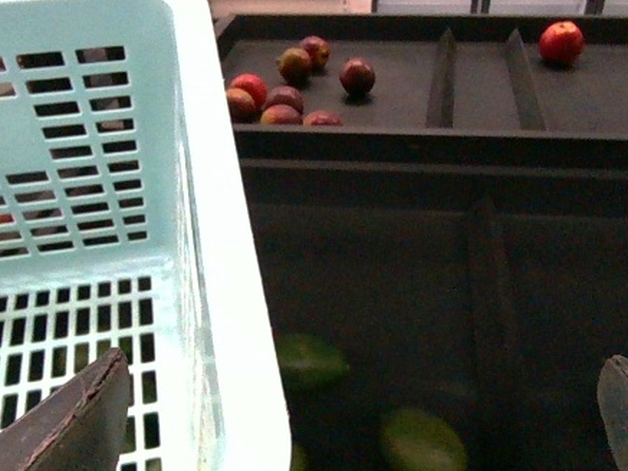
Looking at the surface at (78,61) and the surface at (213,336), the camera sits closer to the surface at (213,336).
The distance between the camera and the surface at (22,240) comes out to 0.372 metres.
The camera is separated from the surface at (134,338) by 0.361 metres.
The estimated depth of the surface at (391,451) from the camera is 0.492 metres.
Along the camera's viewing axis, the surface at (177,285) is 0.368 metres out.
